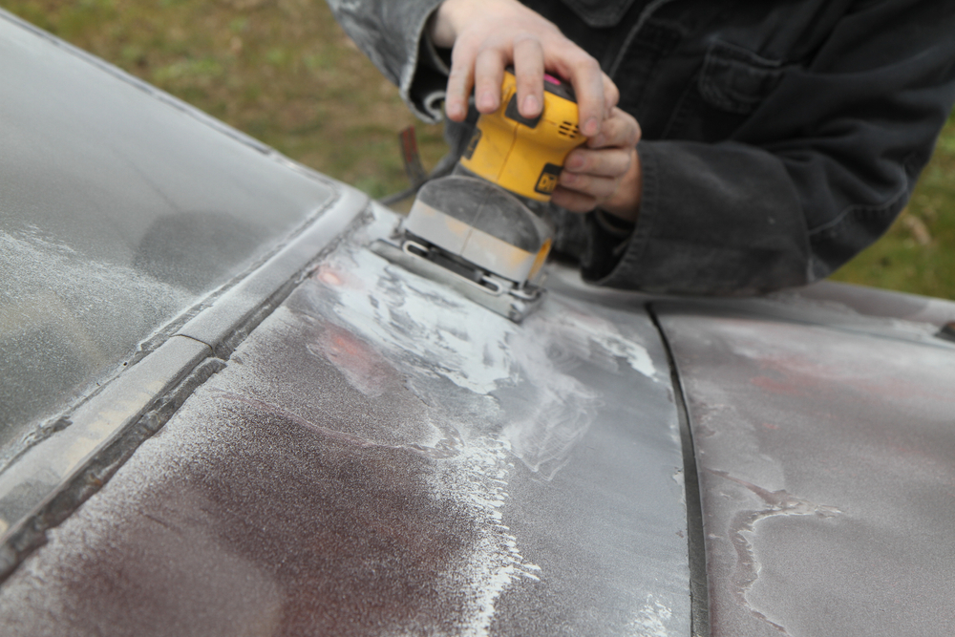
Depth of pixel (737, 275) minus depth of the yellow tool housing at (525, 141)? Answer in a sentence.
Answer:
Pixel (737, 275) sits deeper in the scene than the yellow tool housing at (525, 141), by 15.4 centimeters.
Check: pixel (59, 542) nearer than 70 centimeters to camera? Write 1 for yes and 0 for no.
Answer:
1
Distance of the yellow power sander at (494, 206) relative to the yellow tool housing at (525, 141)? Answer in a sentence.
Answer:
A string stretched from the yellow tool housing at (525, 141) to the yellow power sander at (494, 206) would measure 4.6 centimeters.
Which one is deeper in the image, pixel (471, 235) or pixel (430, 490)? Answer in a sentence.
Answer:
In this photo, of pixel (430, 490) and pixel (471, 235), the more distant one is pixel (471, 235).
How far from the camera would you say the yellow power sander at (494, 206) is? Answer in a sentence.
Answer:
The depth of the yellow power sander at (494, 206) is 50.7 centimeters.
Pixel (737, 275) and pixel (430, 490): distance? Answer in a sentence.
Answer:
The vector from pixel (737, 275) to pixel (430, 490) has a length of 42.2 centimeters.
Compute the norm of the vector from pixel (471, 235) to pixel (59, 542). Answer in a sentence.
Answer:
The real-world distance between pixel (471, 235) and pixel (59, 542) is approximately 30.8 centimeters.
